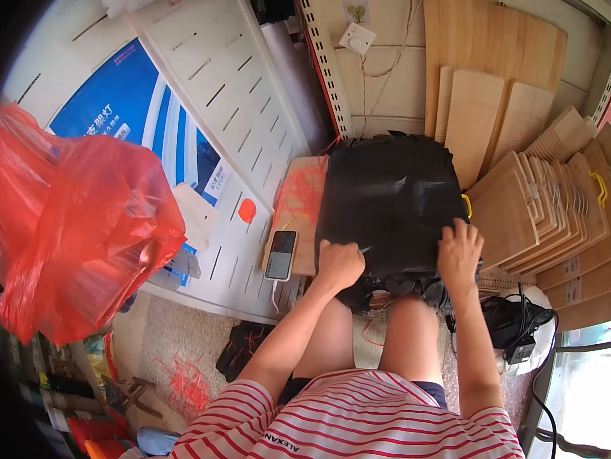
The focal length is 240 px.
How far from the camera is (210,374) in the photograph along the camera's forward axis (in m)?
1.006

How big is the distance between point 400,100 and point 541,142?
520mm

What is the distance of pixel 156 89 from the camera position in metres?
0.301

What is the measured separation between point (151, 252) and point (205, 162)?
23.5 centimetres

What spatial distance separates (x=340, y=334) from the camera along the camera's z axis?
1.627 ft

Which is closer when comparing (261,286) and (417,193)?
(417,193)

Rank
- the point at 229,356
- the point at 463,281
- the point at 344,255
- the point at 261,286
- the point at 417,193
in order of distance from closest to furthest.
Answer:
1. the point at 463,281
2. the point at 344,255
3. the point at 417,193
4. the point at 261,286
5. the point at 229,356

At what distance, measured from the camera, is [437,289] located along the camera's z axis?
45.0 cm

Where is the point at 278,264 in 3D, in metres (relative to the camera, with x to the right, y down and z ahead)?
(-0.075, 0.095, 0.648)

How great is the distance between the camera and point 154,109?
31.3 cm

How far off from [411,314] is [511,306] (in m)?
0.359

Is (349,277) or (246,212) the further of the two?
(246,212)

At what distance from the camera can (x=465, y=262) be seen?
13.54 inches

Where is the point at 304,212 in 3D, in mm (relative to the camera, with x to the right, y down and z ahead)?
(-3, -52, 706)

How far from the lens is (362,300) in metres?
0.514

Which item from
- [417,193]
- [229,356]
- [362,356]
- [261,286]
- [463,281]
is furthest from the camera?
[229,356]

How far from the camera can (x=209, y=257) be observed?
507mm

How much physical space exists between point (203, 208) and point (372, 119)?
25.25 inches

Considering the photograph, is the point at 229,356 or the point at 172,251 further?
the point at 229,356

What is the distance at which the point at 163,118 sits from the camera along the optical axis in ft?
1.108

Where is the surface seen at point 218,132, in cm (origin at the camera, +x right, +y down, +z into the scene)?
(-20.6, -21.9, 48.3)

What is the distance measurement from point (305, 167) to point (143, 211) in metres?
0.620

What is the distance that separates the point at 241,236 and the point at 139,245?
1.146 feet
